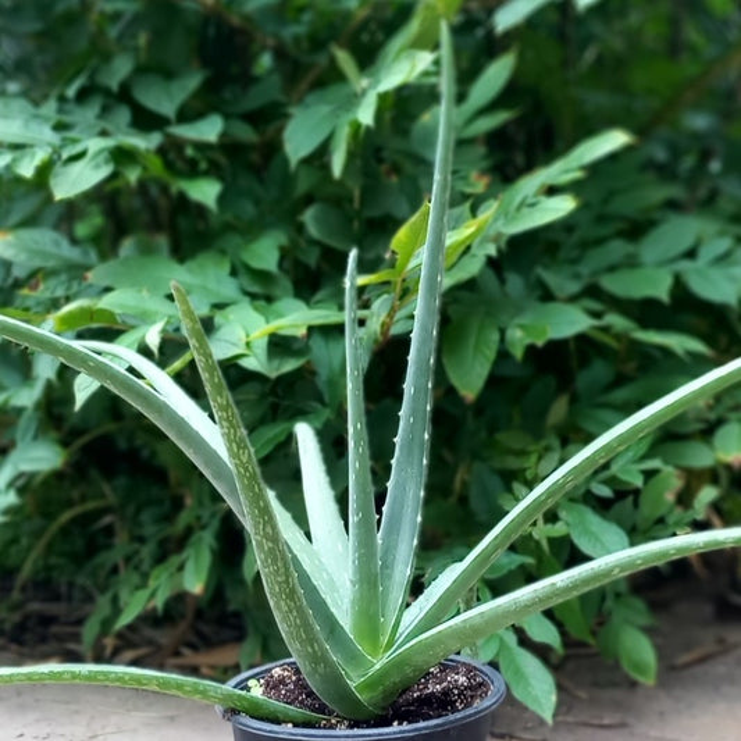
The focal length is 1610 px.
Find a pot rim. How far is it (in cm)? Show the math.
Pixel: (370, 731)
Edge pixels: (223, 718), (503, 698)
Apparent size = √((503 - 223)² + (718 - 698)²) = 281 px
Physical size ≈ 16.1 cm
Distance = focal length × physical size / apparent size = 1610 × 16.1 / 281 = 92.2 cm
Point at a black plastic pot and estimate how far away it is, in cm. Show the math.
Pixel: (417, 731)
Edge pixels: (231, 723), (492, 715)
Apparent size = √((492 - 231)² + (723 - 715)²) = 261 px
Physical size ≈ 14.9 cm
Distance = focal length × physical size / apparent size = 1610 × 14.9 / 261 = 91.9 cm
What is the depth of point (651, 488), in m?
1.304
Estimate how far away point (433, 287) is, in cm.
99.9
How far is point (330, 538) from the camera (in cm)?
104.4
